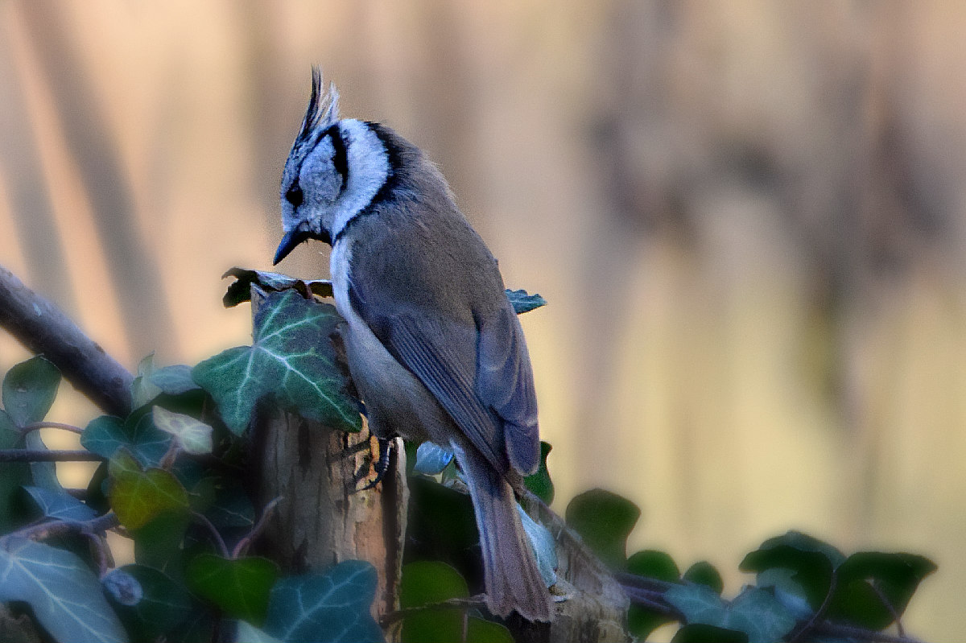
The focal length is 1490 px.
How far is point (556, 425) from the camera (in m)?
0.432
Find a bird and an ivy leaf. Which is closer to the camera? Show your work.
Bird: at (421, 322), depth ≈ 33.5 cm
Ivy leaf: at (284, 367), depth ≈ 26.6 cm
Compare the depths: 26.6 < 33.5
Closer to the camera: ivy leaf
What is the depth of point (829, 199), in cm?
43.3
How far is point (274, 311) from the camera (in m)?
0.278
